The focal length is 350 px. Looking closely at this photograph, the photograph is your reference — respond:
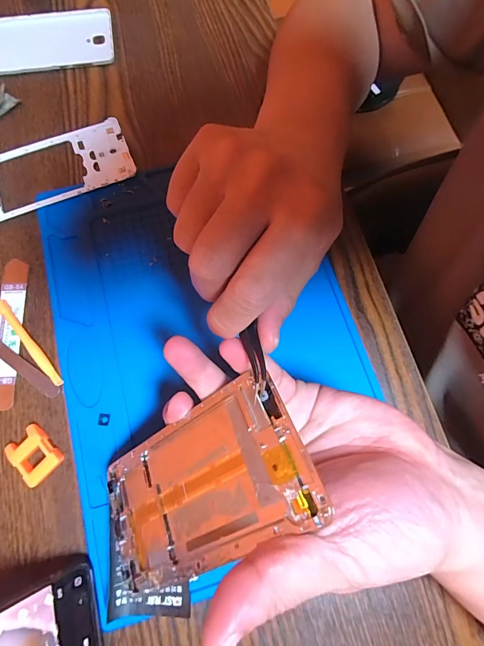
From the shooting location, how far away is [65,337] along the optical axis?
10.34 inches

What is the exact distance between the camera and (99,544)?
0.799 feet

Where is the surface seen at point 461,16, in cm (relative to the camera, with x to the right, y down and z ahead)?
(15.2, -21.6, 23.8)

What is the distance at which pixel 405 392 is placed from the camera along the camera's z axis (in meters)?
0.292

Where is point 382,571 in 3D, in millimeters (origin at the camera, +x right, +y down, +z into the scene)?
(53, 94, 157)

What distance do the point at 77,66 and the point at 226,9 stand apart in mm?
174

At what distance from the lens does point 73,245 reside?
276mm

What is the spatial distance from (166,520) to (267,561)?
76 millimetres

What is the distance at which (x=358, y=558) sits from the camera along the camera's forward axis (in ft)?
0.508

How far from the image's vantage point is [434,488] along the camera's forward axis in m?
0.177

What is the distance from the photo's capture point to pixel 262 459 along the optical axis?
17.5 cm

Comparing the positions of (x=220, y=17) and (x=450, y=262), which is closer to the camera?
(x=450, y=262)

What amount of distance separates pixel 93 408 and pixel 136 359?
46 millimetres

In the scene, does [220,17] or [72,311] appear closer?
[72,311]

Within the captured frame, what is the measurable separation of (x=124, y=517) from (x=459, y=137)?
85.4cm

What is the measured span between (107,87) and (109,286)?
20.9 centimetres

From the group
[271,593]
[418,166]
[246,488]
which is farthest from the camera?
[418,166]

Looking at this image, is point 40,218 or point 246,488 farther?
point 40,218

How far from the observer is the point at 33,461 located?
0.819 ft

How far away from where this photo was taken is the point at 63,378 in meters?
0.258

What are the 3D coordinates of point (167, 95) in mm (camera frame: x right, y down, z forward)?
(-75, -230, 318)

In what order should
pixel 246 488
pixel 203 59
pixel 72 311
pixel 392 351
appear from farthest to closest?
pixel 203 59 > pixel 392 351 > pixel 72 311 > pixel 246 488

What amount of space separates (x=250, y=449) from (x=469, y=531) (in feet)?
0.327
